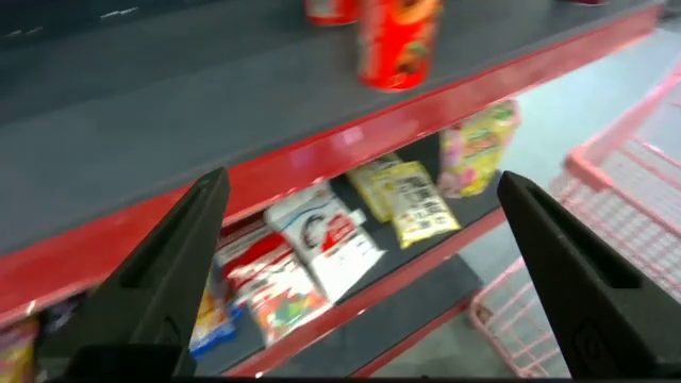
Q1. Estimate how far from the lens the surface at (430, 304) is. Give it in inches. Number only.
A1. 41.0

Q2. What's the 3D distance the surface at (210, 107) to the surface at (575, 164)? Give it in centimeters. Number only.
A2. 57.0

